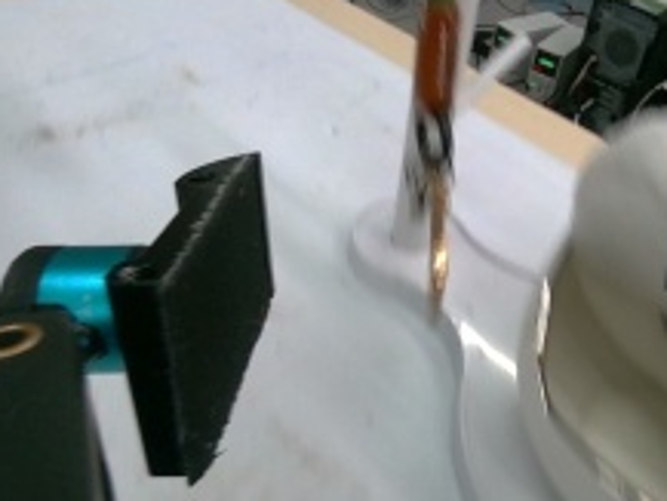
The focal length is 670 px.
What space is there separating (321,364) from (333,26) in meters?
0.34

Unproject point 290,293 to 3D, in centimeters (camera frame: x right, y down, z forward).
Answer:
(-1.9, 2.0, 31.2)

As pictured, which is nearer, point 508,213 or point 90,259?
point 90,259

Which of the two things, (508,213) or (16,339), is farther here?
(508,213)

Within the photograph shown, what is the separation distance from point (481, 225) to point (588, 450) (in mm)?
186

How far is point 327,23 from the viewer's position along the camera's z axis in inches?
21.59

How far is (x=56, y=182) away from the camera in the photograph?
0.36 metres

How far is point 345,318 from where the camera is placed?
0.30 m

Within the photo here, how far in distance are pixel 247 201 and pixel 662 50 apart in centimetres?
162.0

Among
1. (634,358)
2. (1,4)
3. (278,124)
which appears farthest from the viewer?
(1,4)

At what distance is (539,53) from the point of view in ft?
5.21

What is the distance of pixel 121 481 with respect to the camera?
24.3 cm

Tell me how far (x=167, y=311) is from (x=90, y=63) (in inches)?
16.81

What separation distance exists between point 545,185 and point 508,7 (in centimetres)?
216.1

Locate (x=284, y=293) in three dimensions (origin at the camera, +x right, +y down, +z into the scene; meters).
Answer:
(-0.021, 0.019, 0.312)

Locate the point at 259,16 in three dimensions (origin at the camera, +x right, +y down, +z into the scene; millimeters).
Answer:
(-56, -182, 526)

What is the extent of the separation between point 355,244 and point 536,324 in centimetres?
13.4

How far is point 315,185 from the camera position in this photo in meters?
0.37

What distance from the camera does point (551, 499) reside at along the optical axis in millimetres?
225

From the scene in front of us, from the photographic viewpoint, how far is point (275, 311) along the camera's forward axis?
11.95 inches

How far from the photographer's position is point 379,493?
0.24m

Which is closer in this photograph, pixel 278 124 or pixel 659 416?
pixel 659 416

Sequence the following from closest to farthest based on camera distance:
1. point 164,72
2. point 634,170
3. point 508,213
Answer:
point 634,170, point 508,213, point 164,72
